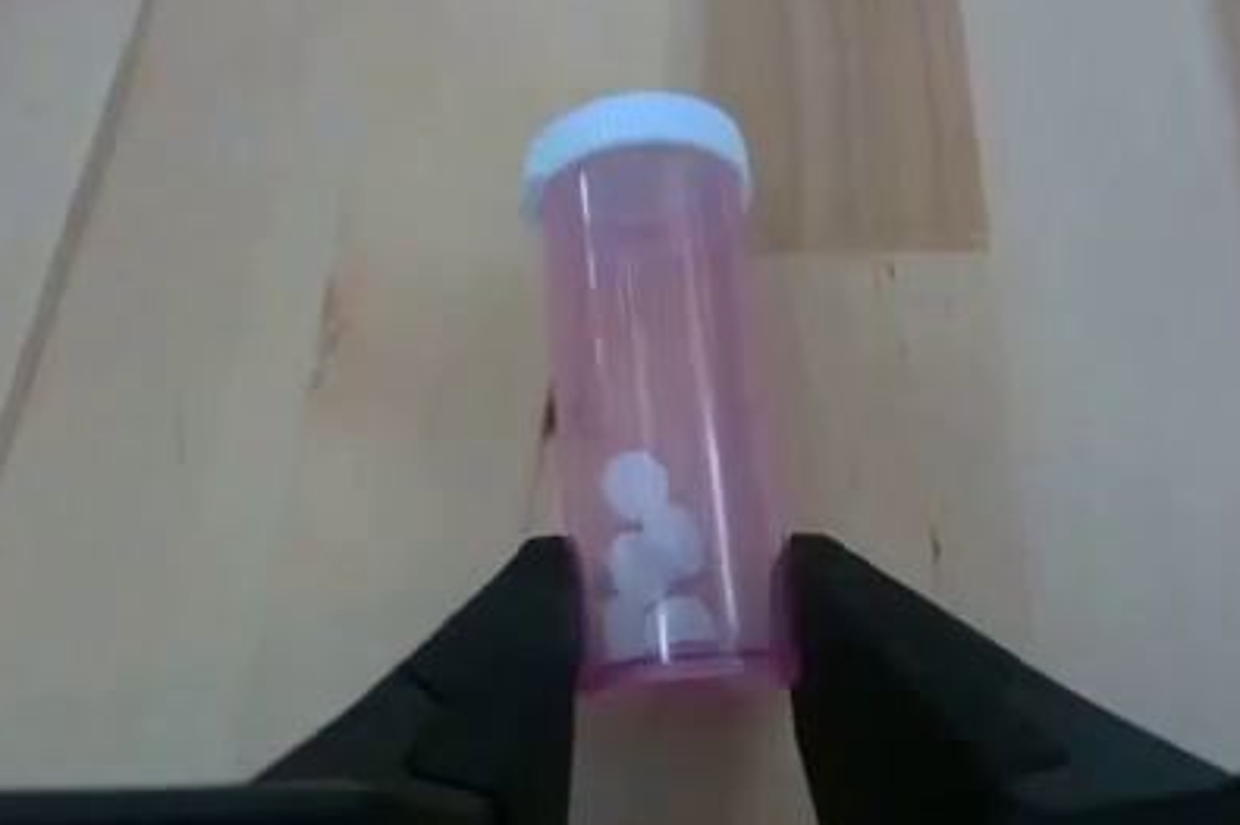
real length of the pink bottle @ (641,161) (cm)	6.3
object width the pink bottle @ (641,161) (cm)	2.3
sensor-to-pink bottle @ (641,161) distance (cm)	11.3
